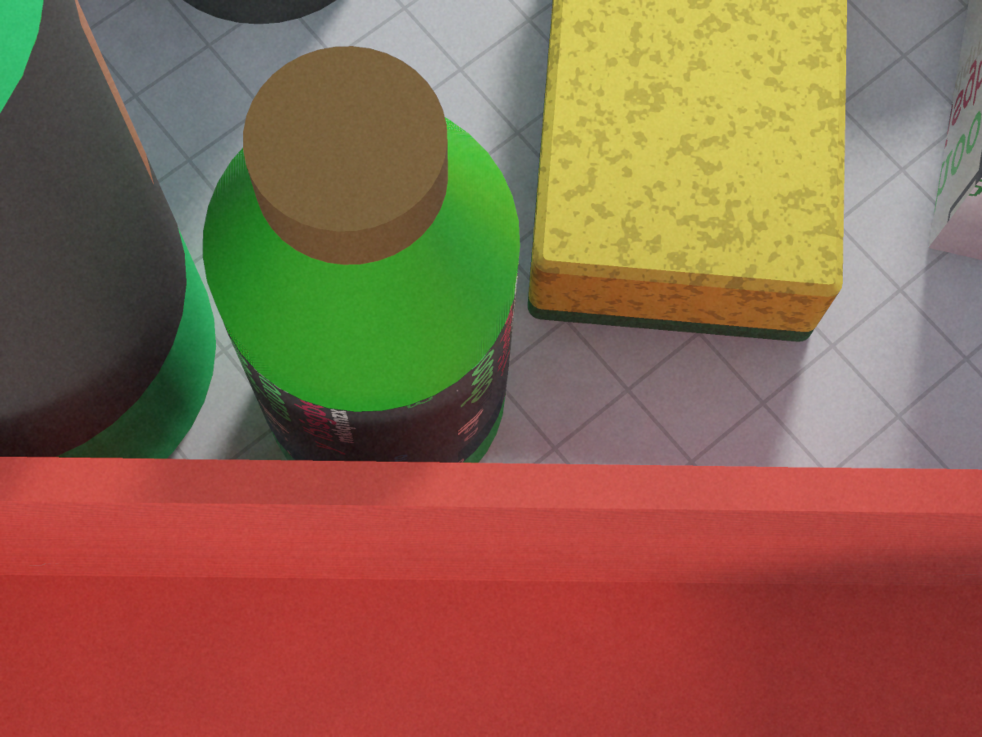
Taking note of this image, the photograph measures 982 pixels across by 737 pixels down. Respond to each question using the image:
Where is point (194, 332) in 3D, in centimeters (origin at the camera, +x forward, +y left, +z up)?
(32.0, 6.2, 0.8)

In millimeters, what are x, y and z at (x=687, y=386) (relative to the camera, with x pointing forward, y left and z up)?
(346, -45, -4)

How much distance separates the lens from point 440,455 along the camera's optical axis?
1.007ft

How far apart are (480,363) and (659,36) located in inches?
4.17

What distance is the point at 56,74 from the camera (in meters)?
0.21

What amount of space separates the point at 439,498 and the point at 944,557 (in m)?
0.11

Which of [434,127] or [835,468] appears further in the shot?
[835,468]

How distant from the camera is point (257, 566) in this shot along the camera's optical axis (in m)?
0.32

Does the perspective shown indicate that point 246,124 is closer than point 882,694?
Yes

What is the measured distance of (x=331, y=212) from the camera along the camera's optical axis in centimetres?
22.1

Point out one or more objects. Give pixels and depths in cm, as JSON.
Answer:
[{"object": "bottle", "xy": [365, 264], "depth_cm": 23.5}]

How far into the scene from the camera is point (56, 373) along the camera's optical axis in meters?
0.26

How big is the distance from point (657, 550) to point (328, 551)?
2.52 inches

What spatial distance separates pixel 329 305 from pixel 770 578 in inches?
5.13

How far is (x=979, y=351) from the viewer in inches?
13.79

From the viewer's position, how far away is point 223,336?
348 mm

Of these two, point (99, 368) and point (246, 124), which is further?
point (99, 368)

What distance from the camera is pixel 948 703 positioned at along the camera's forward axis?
1.059 feet
